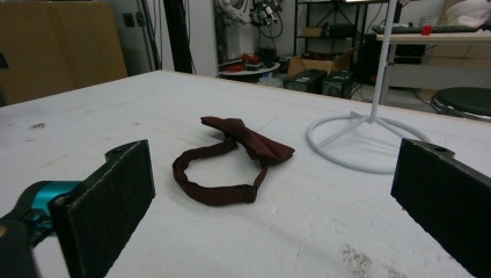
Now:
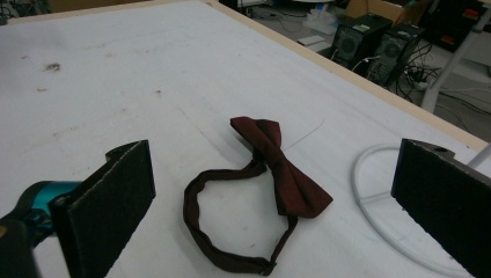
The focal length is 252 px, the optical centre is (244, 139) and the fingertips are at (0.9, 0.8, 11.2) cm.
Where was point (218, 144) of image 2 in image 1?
[194, 141]
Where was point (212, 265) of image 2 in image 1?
[206, 206]
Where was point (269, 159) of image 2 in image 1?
[238, 136]
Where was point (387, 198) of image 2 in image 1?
[335, 139]
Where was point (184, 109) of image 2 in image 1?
[161, 129]
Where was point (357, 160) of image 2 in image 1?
[308, 129]
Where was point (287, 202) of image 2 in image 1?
[256, 149]
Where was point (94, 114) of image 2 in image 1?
[82, 145]
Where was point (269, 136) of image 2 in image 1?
[234, 121]
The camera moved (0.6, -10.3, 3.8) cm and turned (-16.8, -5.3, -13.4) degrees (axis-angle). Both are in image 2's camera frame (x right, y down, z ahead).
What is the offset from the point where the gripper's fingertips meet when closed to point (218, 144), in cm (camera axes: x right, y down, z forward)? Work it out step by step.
Same point in image 1: (194, 141)
Lens distortion: small
Corrected for the turn = (194, 141) rotated by (16.8, 5.3, 13.4) degrees = (226, 57)
Disparity in y = 57 - 144 = -87 px
Pixels from centre = 57 - 139 = -82 px
Depth = (focal length * move down - pixels from centre * move ahead) / disparity = (252 * (-10.3) - (-82) * 3.8) / (-87) = (-2595.6 - (-311.6)) / (-87) = -2284 / (-87) = 26.3 cm
Right of the camera = (x - centre x) * depth / focal length = (218 - 244) * 26.3 / 252 = -2.7 cm
Down from the camera = (y - centre y) * depth / focal length = (144 - 139) * 26.3 / 252 = 0.5 cm
Offset = (right, down, depth) - fingertips = (-2.7, 0.5, 26.3) - (0.9, 0.8, 11.2) = (-3.6, -0.3, 15.1) cm
Between the fingers? no
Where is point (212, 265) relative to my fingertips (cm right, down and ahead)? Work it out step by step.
Same point in image 1: (206, 206)
Lens distortion: small
Corrected for the turn = (206, 206) rotated by (16.8, 5.3, 13.4) degrees = (225, 123)
Disparity in y = 123 - 265 = -142 px
Pixels from centre = 123 - 139 = -16 px
Depth = (focal length * move down - pixels from centre * move ahead) / disparity = (252 * (-10.3) - (-16) * 3.8) / (-142) = (-2595.6 - (-60.8)) / (-142) = -2534.8 / (-142) = 17.9 cm
Right of the camera = (x - centre x) * depth / focal length = (212 - 244) * 17.9 / 252 = -2.3 cm
Down from the camera = (y - centre y) * depth / focal length = (265 - 139) * 17.9 / 252 = 8.9 cm
Offset = (right, down, depth) - fingertips = (-2.3, 8.9, 17.9) - (0.9, 0.8, 11.2) = (-3.2, 8.1, 6.7) cm
Between the fingers? no
